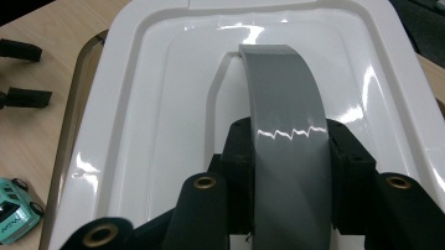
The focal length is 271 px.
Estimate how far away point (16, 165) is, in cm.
30.1
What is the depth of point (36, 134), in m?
0.320
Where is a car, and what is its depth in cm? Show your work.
Position in the image: (16, 212)
Opposite edges: (21, 180), (21, 237)
Size in pixels = 237 - 180 = 57 px
Physical size ~ 5.9 cm
Depth = focal length * physical size / size in pixels = 271 * 5.9 / 57 = 28.1 cm
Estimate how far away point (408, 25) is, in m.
1.363
